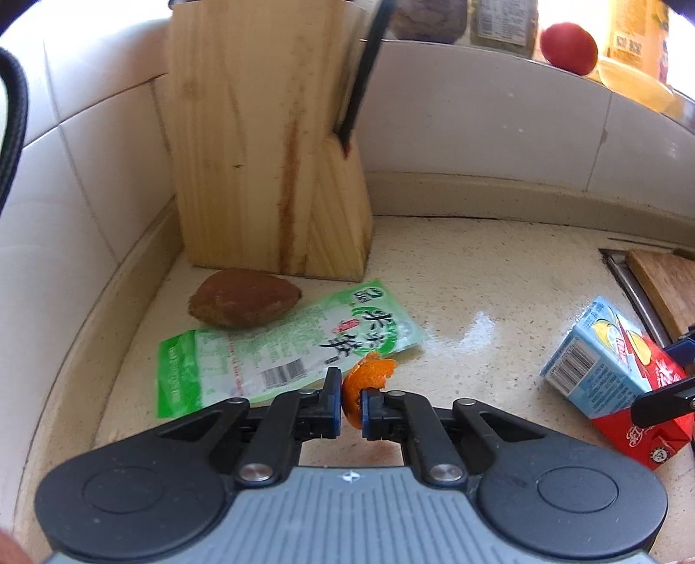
What would the coordinates of the flat green wrapper be in the camera's reference frame (x right, y down, z forward), in mm?
Answer: (-43, 32, 202)
Roughly where is the brown root vegetable relative to the camera, in mm? Use x right, y down, z forward for the axes and give x, y, z.
Answer: (-68, -3, 199)
Relative to the camera, where is the curled orange peel? Axes are x right, y down, z forward; units are mm.
Answer: (7, 30, 129)
